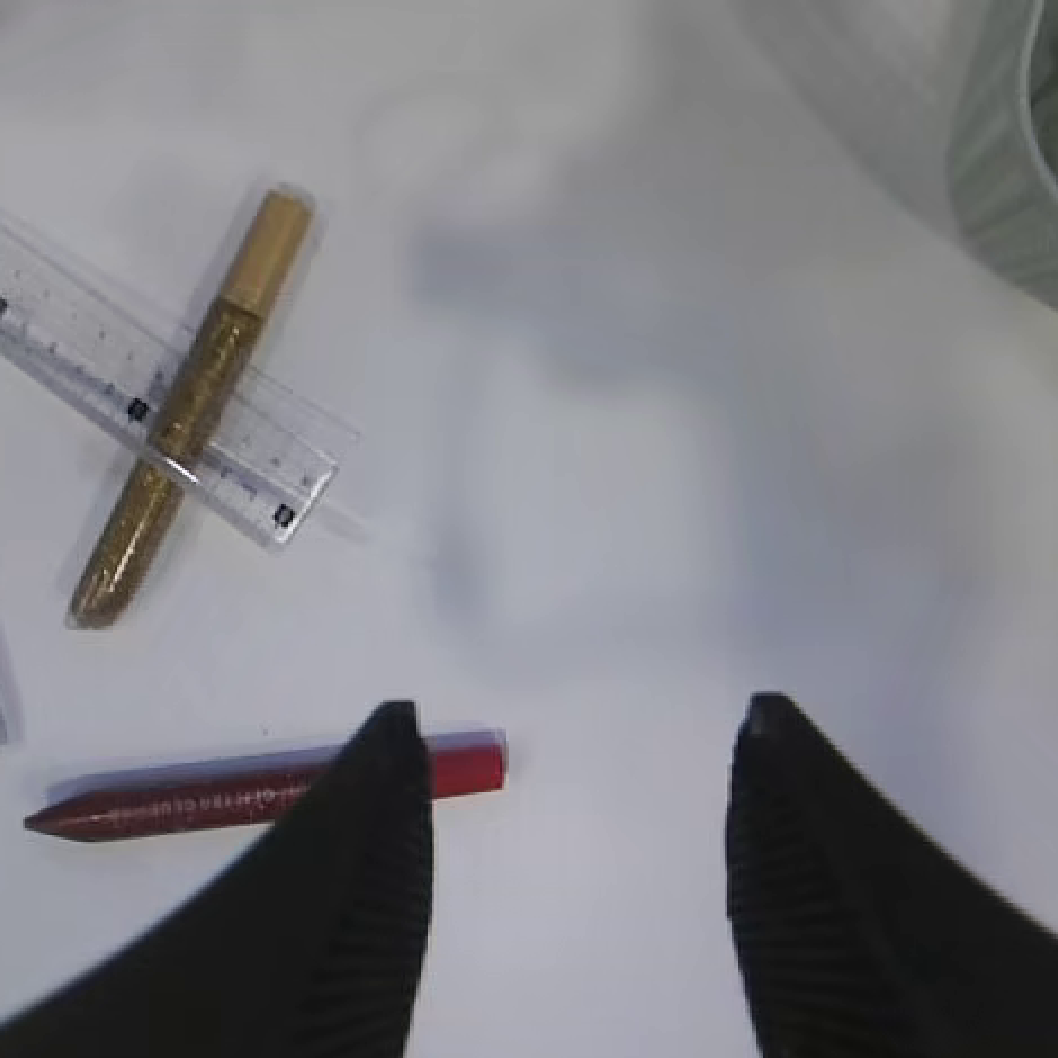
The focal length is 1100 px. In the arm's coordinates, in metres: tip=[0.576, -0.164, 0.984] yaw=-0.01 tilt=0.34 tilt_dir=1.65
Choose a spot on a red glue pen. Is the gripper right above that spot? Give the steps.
Red glue pen: at (266, 788)
Spot straight below the gripper: (583, 528)
Error right in the picture: about -0.086 m
Error up in the picture: about -0.070 m
Picture right, in the arm's axes = (cos(yaw), sin(yaw)) = (cos(-0.01), sin(-0.01)) = (1.000, -0.010)
Picture up, in the arm's axes = (-sin(yaw), cos(yaw)) = (0.010, 1.000)
Move = error right * picture right + error up * picture up = -0.086 * (1.000, -0.010) + (-0.070) * (0.010, 1.000) = (-0.087, -0.069) m
Target = tip + move = (0.576, -0.164) + (-0.087, -0.069) = (0.489, -0.233) m
Distance to move = sqrt((-0.087)^2 + (-0.069)^2) = 0.111 m
Lined up (within 0.02 m)? 0.111 >= 0.02, so no
